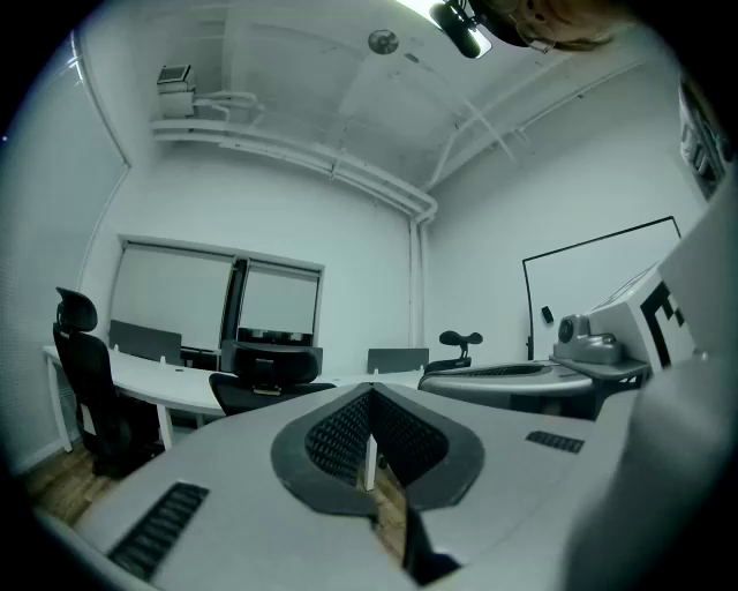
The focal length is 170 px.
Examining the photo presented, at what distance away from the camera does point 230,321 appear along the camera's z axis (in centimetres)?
129.9

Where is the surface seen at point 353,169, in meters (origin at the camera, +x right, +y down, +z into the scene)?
(-0.155, -1.377, 1.608)

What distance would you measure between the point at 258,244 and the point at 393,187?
157.6 cm

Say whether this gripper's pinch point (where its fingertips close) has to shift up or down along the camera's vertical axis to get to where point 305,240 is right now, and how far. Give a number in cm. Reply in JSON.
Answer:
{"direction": "up", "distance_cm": 59.6}

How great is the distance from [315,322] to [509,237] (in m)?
2.096

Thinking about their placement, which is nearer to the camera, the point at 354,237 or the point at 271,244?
the point at 271,244

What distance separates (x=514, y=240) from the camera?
1362 mm

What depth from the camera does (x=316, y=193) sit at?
1.676 m

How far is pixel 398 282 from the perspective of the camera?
1.989 m

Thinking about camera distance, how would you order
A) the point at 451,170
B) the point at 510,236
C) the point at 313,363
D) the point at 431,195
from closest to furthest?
the point at 313,363, the point at 510,236, the point at 451,170, the point at 431,195

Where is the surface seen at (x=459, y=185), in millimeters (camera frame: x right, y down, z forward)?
(1229, -1524, 1953)

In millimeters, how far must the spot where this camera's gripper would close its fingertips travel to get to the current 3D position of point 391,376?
1534

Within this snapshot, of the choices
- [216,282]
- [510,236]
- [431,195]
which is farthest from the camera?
[431,195]

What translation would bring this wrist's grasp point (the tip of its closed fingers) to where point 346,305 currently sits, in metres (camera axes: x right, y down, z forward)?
(-0.211, 0.011, 1.527)

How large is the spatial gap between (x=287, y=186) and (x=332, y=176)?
1.568 feet

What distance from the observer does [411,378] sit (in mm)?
1445

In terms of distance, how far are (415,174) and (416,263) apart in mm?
1353

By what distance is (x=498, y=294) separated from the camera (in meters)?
1.460

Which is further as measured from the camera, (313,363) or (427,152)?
(427,152)

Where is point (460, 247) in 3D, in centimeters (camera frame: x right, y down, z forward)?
(109.0, -60.0, 187.6)

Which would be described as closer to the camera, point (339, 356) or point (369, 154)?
point (339, 356)

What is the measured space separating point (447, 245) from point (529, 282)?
1.202 metres

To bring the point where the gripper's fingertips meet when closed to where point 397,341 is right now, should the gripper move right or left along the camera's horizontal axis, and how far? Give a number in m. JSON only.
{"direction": "right", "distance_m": 0.309}

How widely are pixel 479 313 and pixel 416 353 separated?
765 millimetres

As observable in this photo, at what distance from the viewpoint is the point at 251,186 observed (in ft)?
4.439

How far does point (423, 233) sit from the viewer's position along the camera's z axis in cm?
226.0

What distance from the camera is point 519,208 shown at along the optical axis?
1.320 meters
